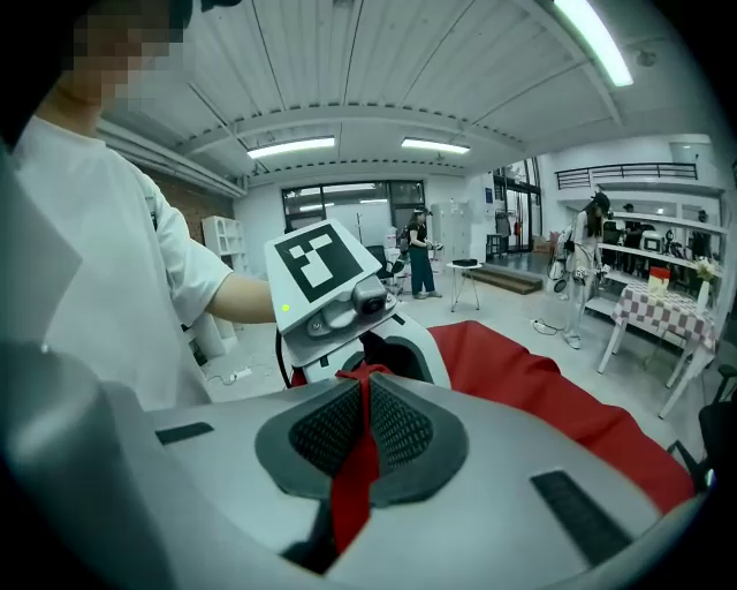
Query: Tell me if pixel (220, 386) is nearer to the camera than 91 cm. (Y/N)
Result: N
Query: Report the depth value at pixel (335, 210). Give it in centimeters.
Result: I'd say 375.3 cm.
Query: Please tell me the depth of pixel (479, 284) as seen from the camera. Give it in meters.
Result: I'd estimate 3.206 m.
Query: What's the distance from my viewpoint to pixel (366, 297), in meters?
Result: Roughly 0.129 m from the viewpoint.
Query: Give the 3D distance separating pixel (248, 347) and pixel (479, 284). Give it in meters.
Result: That's roughly 4.096 m.
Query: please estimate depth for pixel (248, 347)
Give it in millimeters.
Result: I'd estimate 1902 mm.
